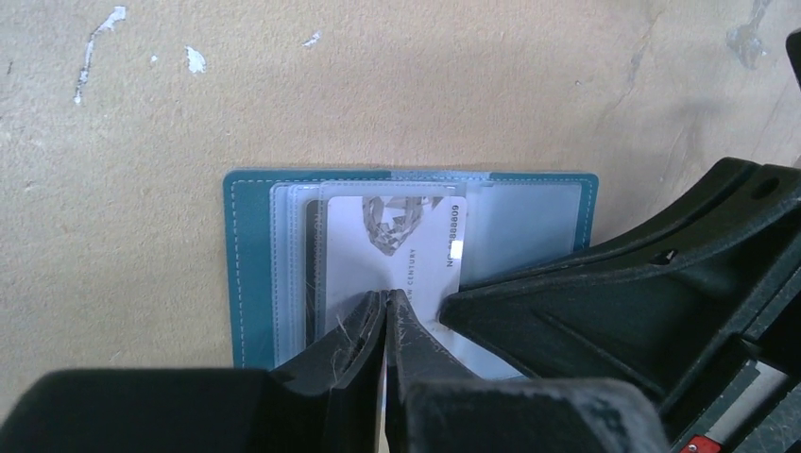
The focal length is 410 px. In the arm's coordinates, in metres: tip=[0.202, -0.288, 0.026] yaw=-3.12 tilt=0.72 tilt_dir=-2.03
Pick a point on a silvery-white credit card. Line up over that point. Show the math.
Silvery-white credit card: pixel (416, 241)
Where the gripper would land: (371, 284)
Offset right in the picture ≈ 0.015 m
Offset up in the picture ≈ 0.019 m
Picture right, in the arm's axes = (cos(yaw), sin(yaw)) = (cos(-3.12), sin(-3.12)) = (-1.000, -0.022)
Picture up, in the arm's axes = (-sin(yaw), cos(yaw)) = (0.022, -1.000)
Move = offset right × picture right + offset up × picture up = 0.015 × (-1.000, -0.022) + 0.019 × (0.022, -1.000) = (-0.015, -0.019) m
Target = tip + move = (0.202, -0.288) + (-0.015, -0.019) = (0.187, -0.307) m
Length of the move = √((-0.015)² + (-0.019)²) = 0.024 m
Lined up already (within 0.02 m)? 0.024 ≥ 0.02, so no
